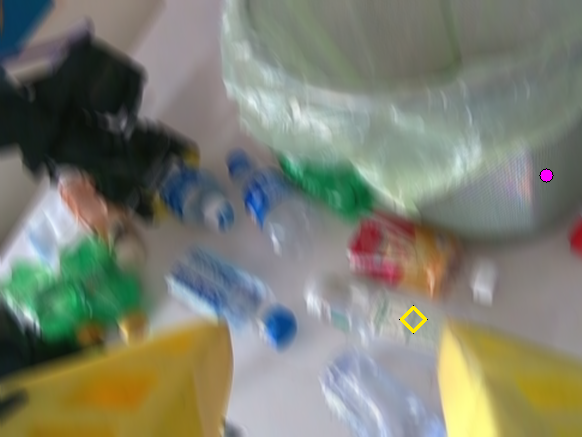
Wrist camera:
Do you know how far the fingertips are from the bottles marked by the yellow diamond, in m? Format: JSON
{"answer_m": 0.316}

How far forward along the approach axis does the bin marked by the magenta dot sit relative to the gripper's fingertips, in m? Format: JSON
{"answer_m": 0.221}

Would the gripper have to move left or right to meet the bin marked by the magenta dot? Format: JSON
{"answer": "right"}

